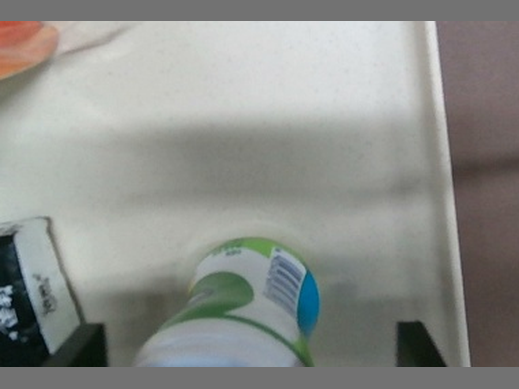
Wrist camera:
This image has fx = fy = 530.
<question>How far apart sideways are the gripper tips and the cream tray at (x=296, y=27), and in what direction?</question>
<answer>12 mm to the right</answer>
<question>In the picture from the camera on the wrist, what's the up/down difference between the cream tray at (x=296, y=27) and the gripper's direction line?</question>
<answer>92 mm up</answer>
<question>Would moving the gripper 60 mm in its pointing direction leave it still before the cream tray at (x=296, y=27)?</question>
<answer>No</answer>
